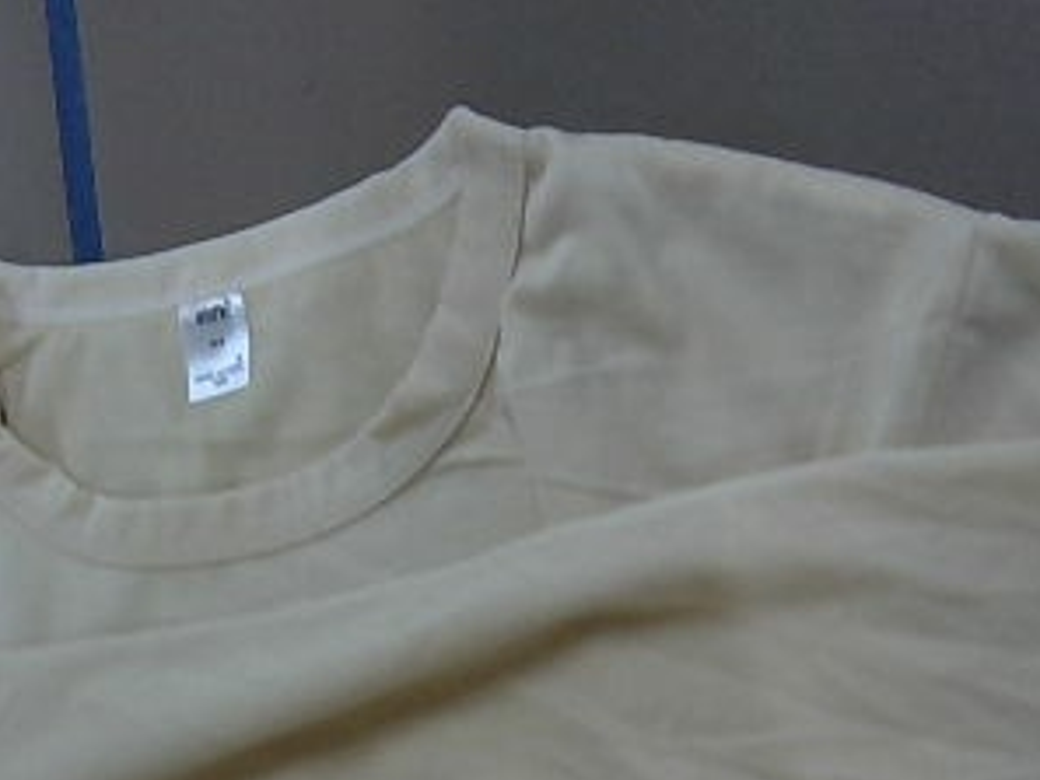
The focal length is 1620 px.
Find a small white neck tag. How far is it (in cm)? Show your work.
Location: (215, 327)
Endpoints: (211, 299), (221, 393)
Size in pixels = √((221 − 211)² + (393 − 299)²) = 95 px
Real size ≈ 2.5 cm
Distance = focal length × real size / size in pixels = 1620 × 2.5 / 95 = 42.6 cm
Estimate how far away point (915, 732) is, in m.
0.342
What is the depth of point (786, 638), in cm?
35.4
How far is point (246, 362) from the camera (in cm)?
41.8
